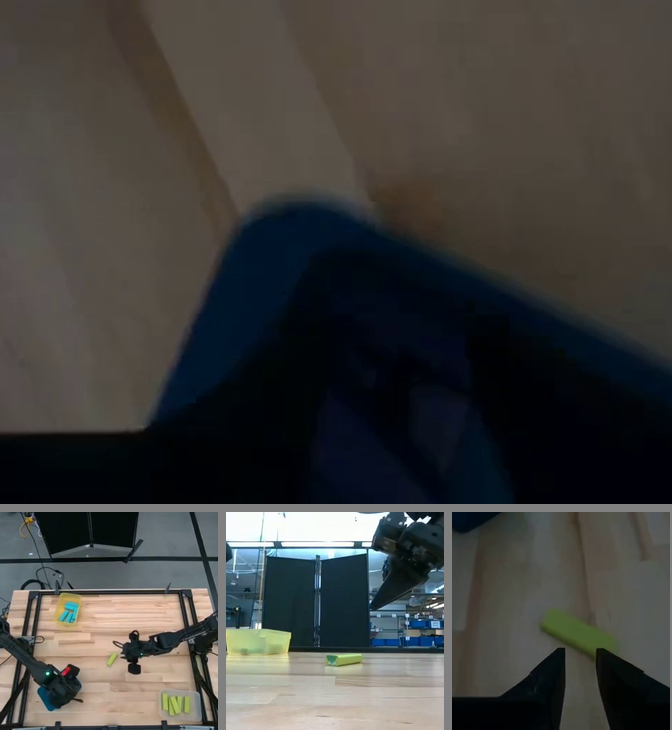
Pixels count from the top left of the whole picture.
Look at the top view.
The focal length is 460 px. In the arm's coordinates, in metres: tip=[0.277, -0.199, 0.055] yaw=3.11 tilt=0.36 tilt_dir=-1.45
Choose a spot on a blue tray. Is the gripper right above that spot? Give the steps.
Blue tray: pixel (325, 293)
Spot straight below the gripper: (393, 309)
Offset right in the picture ≈ -0.025 m
Offset up in the picture ≈ 0.006 m
Picture right, in the arm's axes = (cos(yaw), sin(yaw)) = (cos(3.11), sin(3.11)) = (-1.000, 0.032)
Picture up, in the arm's axes = (-sin(yaw), cos(yaw)) = (-0.032, -1.000)
Move = offset right × picture right + offset up × picture up = -0.025 × (-1.000, 0.032) + 0.006 × (-0.032, -1.000) = (0.025, -0.007) m
New position = tip + move = (0.277, -0.199) + (0.025, -0.007) = (0.302, -0.206) m
Length of the move = √(0.025² + (-0.007)²) = 0.026 m
Lined up (within 0.02 m)? 0.026 ≥ 0.02, so no
